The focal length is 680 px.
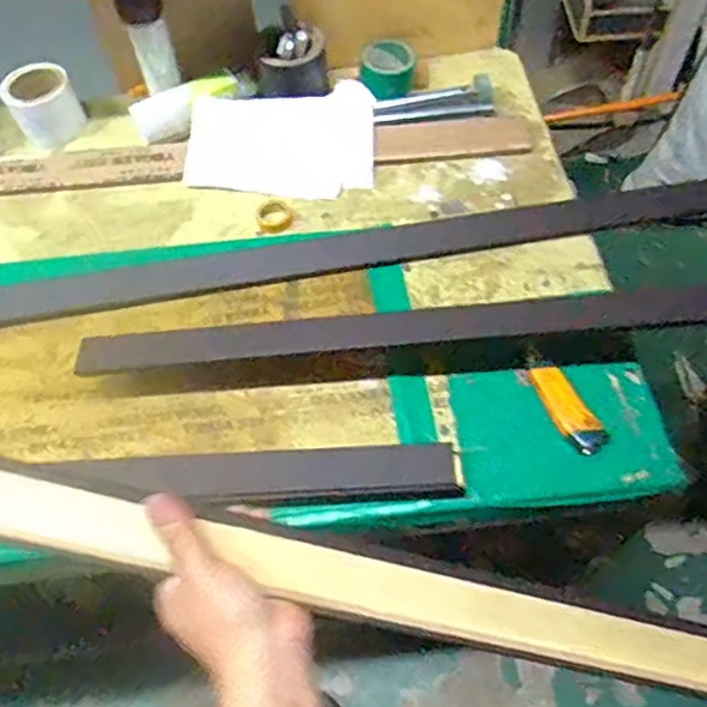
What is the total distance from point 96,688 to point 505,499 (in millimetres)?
1160

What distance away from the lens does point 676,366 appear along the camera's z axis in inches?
44.13

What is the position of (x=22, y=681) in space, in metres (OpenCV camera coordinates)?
(-0.702, 0.694, 1.439)

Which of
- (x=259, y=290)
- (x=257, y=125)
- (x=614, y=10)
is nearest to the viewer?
(x=259, y=290)

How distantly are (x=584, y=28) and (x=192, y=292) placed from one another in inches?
81.22

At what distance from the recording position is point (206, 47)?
1117 mm

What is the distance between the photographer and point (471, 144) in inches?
42.99

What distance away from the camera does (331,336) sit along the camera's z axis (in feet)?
2.769

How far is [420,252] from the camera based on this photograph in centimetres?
99.7

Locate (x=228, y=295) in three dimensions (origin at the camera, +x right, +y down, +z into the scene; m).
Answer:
(-0.173, -0.080, 0.939)

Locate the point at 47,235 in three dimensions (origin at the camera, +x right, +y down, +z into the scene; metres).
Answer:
(-0.464, -0.179, 1.030)

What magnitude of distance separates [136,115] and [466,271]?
598 millimetres

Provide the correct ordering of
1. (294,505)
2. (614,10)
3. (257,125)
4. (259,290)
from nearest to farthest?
(294,505) < (259,290) < (257,125) < (614,10)

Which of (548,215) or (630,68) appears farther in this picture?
(630,68)

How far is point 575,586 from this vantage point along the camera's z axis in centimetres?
76.0

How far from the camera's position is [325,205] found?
3.450ft

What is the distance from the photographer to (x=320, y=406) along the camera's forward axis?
2.747 ft

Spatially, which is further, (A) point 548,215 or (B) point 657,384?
(B) point 657,384

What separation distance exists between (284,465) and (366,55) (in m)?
0.741

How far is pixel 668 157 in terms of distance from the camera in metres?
2.059

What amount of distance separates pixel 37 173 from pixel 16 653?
3.301 ft

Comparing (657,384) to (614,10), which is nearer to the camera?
(657,384)

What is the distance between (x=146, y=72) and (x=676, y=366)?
3.282ft
